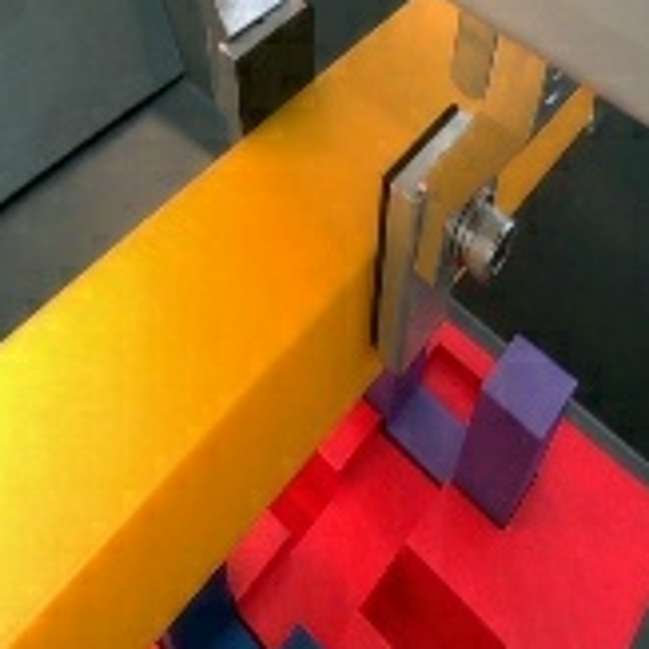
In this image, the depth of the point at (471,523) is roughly 289 mm.
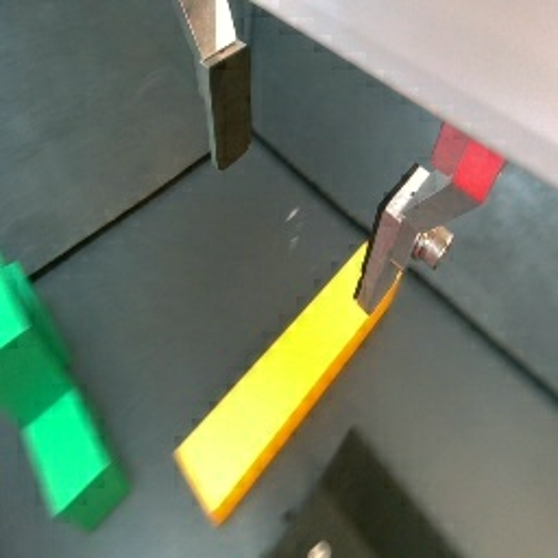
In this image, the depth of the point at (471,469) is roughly 247 mm.
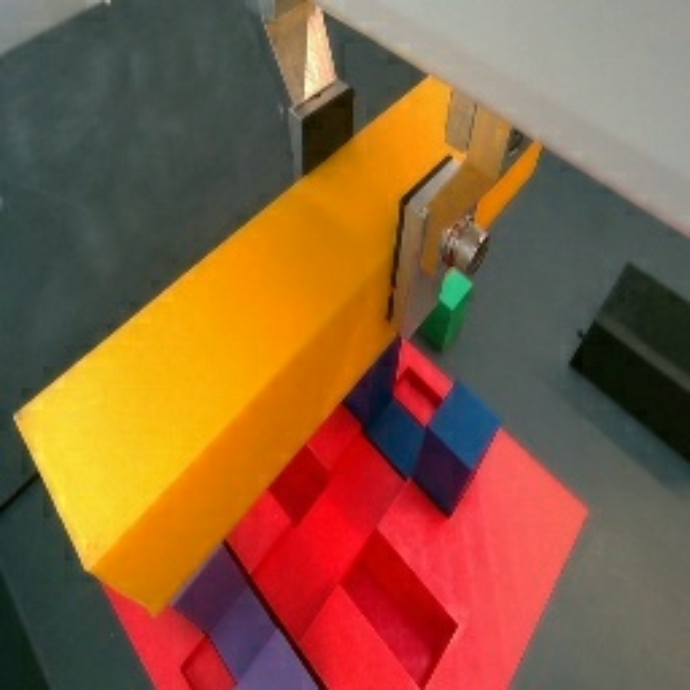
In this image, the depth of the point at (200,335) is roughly 104 mm.
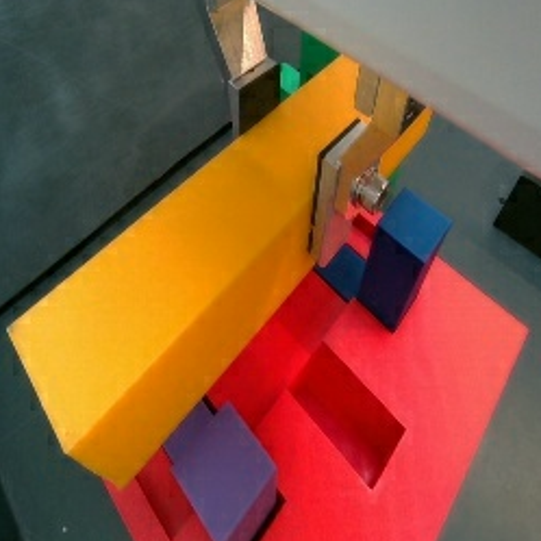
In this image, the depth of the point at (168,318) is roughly 95 mm.
